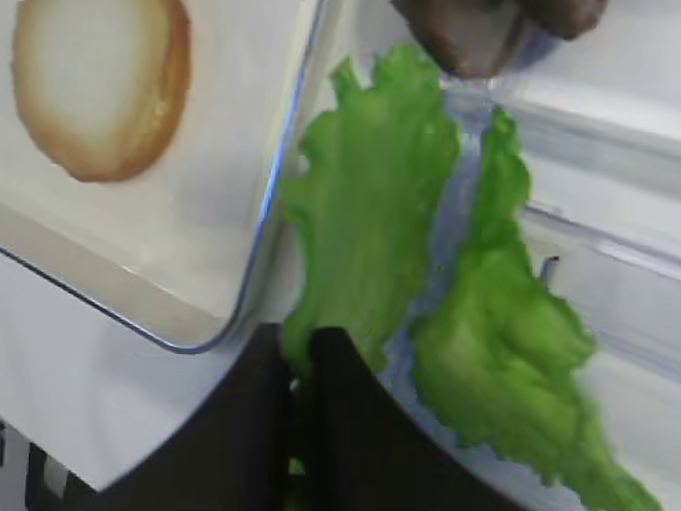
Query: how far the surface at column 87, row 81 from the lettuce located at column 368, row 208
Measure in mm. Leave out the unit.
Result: 181
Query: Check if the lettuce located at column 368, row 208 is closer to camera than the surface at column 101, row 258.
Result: Yes.
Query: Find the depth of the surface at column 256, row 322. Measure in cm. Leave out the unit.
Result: 26.9
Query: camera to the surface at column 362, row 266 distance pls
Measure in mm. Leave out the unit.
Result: 145
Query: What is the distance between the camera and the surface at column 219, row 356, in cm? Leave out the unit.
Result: 27.9
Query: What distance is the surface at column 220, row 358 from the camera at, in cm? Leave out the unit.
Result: 27.9
